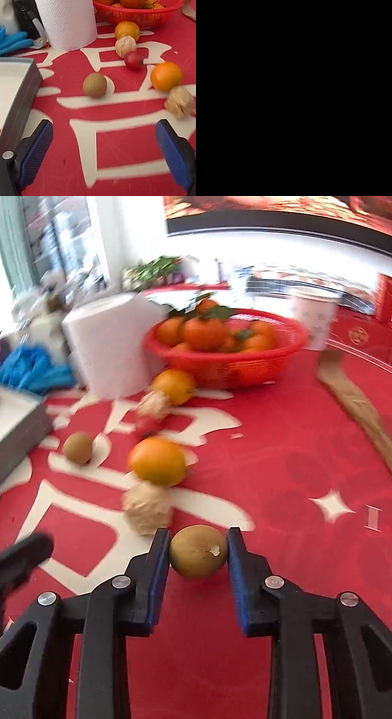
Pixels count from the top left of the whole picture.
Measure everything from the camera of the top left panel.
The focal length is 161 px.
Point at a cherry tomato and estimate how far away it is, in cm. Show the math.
Pixel: (133, 61)
Opposite edges: (130, 51), (137, 70)
Size in the image = sqrt((137 - 130)^2 + (70 - 51)^2) = 20 px
Physical size ≈ 2.4 cm
Distance = focal length * physical size / size in the image = 161 * 2.4 / 20 = 19.3 cm
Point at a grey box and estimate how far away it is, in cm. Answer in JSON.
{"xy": [24, 89], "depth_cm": 15.2}
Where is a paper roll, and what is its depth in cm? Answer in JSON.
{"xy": [66, 11], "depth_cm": 18.6}
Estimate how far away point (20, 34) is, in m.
0.232
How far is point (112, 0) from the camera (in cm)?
23.8
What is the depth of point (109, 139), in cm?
14.6
